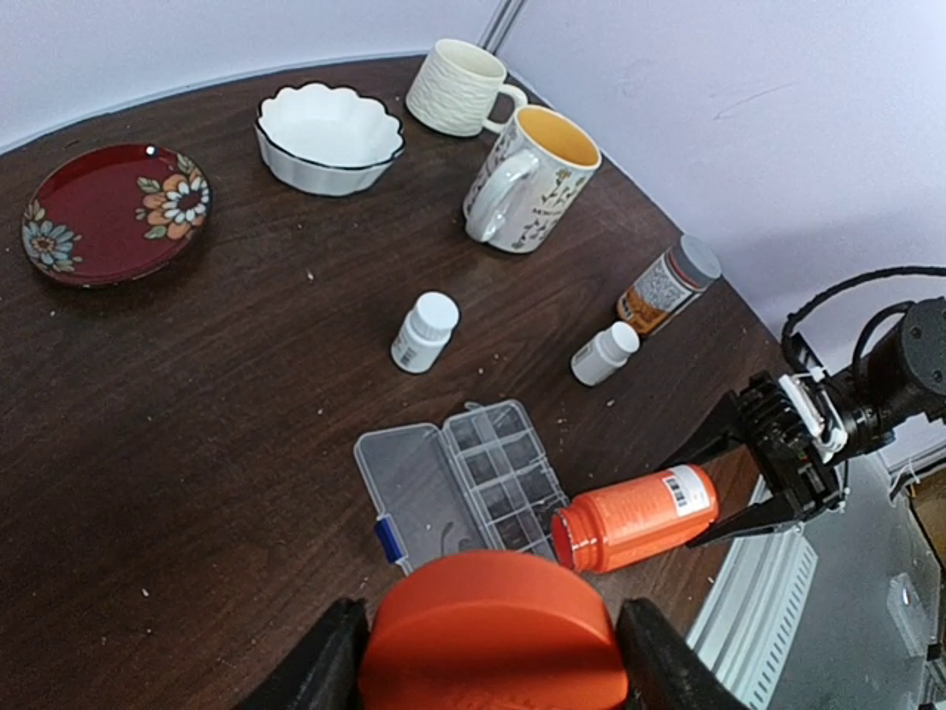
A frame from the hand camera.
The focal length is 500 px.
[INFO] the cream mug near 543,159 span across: 8.1 cm
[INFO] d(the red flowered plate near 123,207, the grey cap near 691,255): 48.3 cm
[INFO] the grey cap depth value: 41.4 cm
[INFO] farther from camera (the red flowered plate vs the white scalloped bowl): the white scalloped bowl
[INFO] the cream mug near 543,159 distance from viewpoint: 37.4 cm
